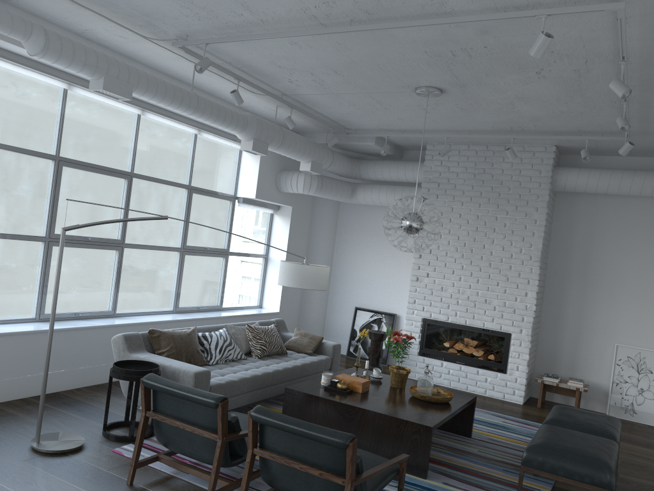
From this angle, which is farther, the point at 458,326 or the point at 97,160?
the point at 97,160

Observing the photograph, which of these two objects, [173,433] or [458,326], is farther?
[458,326]

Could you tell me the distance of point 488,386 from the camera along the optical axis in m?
7.17

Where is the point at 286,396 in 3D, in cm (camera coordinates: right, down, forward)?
(-34, 128, 481)

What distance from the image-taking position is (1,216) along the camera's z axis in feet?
58.2

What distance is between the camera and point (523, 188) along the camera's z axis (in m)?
7.12

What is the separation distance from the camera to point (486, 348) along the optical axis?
23.7ft

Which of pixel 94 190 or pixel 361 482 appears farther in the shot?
pixel 94 190

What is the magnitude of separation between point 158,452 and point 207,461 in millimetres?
830

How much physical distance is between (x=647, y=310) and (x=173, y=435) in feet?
19.5

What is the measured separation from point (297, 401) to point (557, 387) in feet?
12.6

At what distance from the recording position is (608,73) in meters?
4.37

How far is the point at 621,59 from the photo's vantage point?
3.85 m

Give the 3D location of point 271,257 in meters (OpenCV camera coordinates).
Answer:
(-0.84, 0.18, 8.53)

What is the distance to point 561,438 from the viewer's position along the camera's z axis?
4.07 m

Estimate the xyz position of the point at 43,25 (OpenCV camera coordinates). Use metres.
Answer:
(-2.38, -1.84, 4.74)

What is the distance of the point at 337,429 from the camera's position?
15.0ft

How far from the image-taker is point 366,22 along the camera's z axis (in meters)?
3.96

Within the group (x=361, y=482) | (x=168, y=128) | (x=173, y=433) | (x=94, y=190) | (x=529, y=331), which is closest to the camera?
(x=361, y=482)

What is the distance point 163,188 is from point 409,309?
1875 centimetres

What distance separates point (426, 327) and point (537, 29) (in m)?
4.64

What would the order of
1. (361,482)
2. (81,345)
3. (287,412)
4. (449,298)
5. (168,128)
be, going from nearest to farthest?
(361,482) → (287,412) → (81,345) → (449,298) → (168,128)

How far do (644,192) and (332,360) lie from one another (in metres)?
4.14
